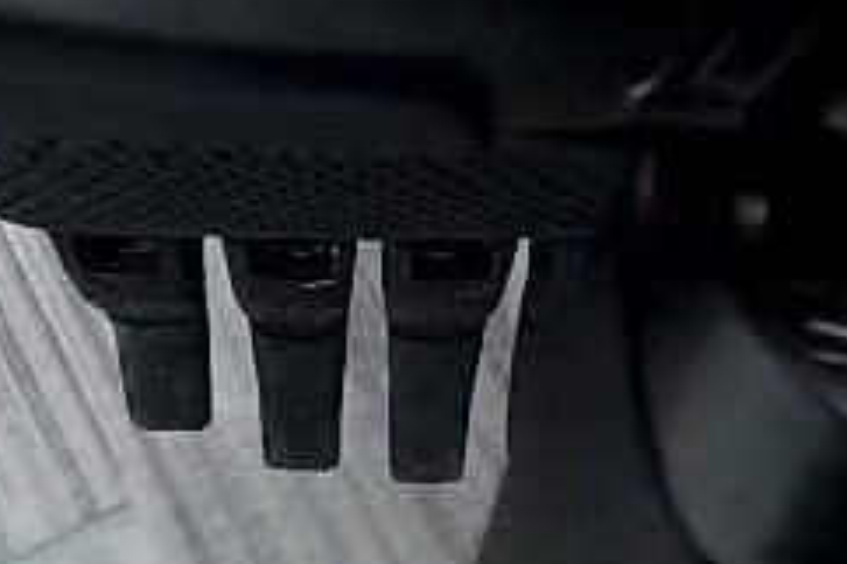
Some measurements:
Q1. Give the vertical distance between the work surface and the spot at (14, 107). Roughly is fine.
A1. It's 20 inches up.

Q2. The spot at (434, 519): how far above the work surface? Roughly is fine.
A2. It's 0 inches up.

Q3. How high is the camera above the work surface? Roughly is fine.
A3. It's 22 inches up.

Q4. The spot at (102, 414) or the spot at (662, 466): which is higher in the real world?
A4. It's the spot at (662, 466).

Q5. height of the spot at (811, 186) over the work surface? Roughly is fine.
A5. It's 20 inches up.

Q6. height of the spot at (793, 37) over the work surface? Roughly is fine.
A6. It's 20 inches up.

